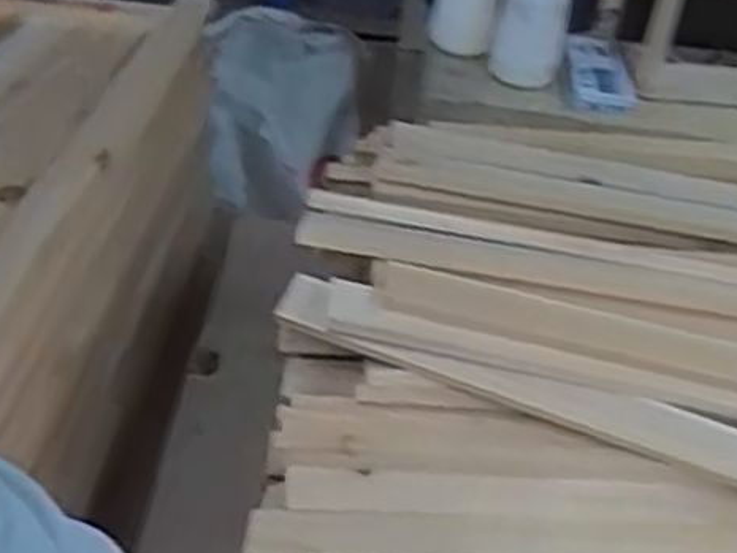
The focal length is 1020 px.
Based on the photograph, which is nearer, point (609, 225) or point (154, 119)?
point (609, 225)

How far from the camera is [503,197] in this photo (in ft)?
2.044

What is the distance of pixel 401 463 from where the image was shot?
0.516 m

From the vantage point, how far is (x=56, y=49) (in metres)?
0.763

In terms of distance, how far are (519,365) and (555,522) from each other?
0.081m

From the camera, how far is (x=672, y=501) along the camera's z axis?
0.512 metres

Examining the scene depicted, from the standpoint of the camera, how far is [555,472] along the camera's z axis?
0.522 meters

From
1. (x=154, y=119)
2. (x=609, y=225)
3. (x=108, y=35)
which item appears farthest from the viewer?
(x=108, y=35)

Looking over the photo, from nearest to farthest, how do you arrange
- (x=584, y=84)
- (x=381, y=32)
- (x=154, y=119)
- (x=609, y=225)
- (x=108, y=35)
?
1. (x=609, y=225)
2. (x=154, y=119)
3. (x=108, y=35)
4. (x=584, y=84)
5. (x=381, y=32)

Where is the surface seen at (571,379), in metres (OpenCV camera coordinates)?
(0.105, 0.053, 0.519)

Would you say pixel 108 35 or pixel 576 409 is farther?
pixel 108 35

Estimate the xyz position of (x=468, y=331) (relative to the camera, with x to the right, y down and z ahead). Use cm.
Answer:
(5.1, 2.8, 51.7)

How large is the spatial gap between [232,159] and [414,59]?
1.733 feet

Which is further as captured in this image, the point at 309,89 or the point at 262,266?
the point at 309,89

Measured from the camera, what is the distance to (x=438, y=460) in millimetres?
514

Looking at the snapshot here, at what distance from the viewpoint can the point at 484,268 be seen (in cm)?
54.2

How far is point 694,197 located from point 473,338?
0.216m

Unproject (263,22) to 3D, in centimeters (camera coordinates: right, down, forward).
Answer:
(-14.0, -34.4, 140.6)

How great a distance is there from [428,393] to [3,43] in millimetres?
449

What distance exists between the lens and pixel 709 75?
3.076ft

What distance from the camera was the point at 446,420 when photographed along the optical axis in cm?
52.6

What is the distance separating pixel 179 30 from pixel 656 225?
402 mm

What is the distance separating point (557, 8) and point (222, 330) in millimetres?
429
